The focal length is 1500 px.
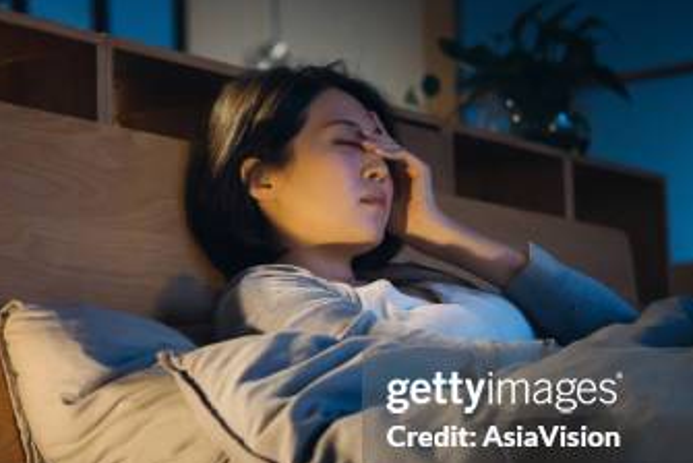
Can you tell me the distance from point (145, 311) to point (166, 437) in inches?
18.6

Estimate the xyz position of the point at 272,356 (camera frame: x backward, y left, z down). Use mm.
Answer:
(-1383, 69, 115)

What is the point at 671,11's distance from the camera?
4.60m

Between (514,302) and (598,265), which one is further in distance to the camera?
(598,265)

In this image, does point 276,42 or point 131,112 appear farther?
point 276,42

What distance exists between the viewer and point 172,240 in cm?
200

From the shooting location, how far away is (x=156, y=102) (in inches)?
94.7

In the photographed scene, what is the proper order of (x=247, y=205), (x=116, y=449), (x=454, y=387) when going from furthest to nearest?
(x=247, y=205), (x=116, y=449), (x=454, y=387)

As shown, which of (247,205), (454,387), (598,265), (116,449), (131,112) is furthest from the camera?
(598,265)

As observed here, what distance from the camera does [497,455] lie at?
1168 millimetres

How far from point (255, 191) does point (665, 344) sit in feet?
2.32

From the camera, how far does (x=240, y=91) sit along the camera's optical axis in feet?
6.84

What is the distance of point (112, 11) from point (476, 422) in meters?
4.83

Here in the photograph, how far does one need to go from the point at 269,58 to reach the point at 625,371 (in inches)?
154

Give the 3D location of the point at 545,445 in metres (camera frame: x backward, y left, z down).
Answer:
(-1.15, -0.15, 0.16)

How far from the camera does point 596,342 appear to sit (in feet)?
4.43

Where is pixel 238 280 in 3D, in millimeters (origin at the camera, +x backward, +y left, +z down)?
(-1852, 133, 60)

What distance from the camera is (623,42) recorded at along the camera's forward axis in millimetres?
4698

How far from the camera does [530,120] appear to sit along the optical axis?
11.9ft

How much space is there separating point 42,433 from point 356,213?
596 mm

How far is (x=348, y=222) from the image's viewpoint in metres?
2.00

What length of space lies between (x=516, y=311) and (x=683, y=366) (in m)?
0.93

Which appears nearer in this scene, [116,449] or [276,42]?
[116,449]
